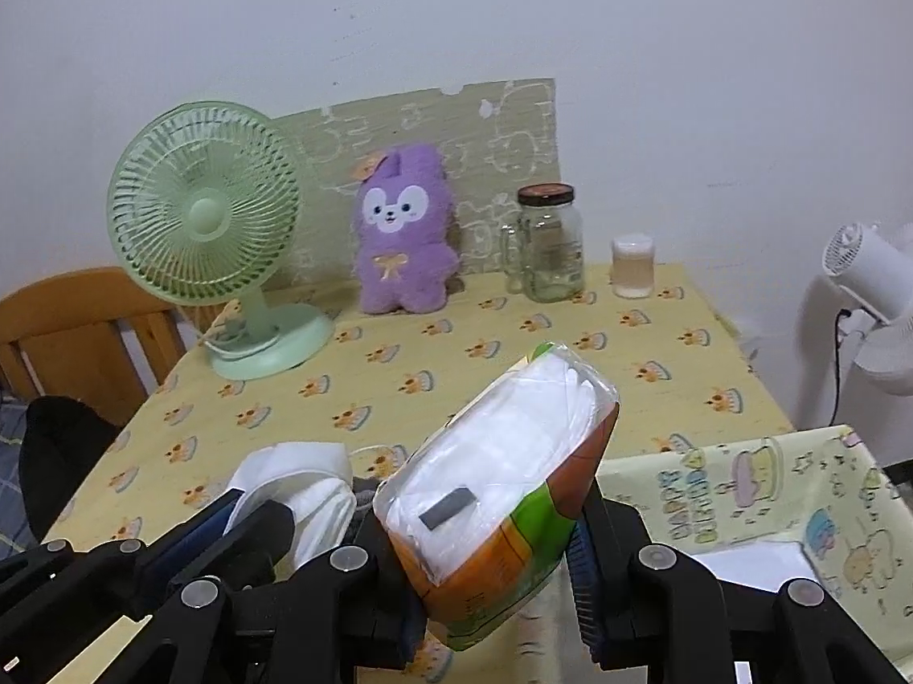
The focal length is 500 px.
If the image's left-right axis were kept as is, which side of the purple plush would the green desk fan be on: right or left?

left

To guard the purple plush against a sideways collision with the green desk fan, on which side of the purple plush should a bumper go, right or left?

left

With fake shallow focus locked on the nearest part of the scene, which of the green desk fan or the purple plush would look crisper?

the green desk fan

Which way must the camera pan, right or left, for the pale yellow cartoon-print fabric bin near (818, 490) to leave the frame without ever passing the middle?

left

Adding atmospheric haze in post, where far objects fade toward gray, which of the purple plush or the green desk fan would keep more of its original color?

the green desk fan

